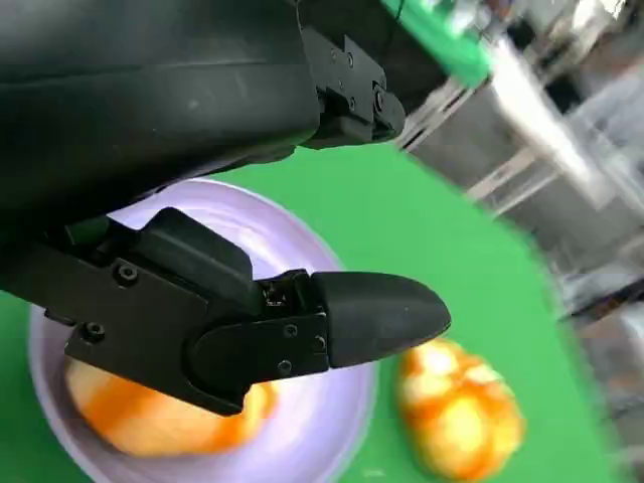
Measure the straight-line distance from pixel <478, 136> to the plate at <332, 424>. Use a full sentence.

The distance of pixel <478, 136> from the plate at <332, 424> is about 379.0 cm.

Which of the plate at <332, 424> and pixel <460, 136> is at the greater distance from the camera? Use a full sentence.

In this photo, of the plate at <332, 424> and pixel <460, 136>, the more distant one is pixel <460, 136>.

Distance of pixel <480, 363> from the lens? Tell me briefly.

Measured from the camera, pixel <480, 363> is 35.2 cm away.

Of pixel <459, 137> and pixel <321, 451>, which lies nearer to the camera? Use a full sentence.

From the camera's viewpoint, the closer of pixel <459, 137> and pixel <321, 451> is pixel <321, 451>.

Tell me the distance from the viewpoint to pixel <131, 395>. Tell me briefly.

The depth of pixel <131, 395> is 15.1 cm.

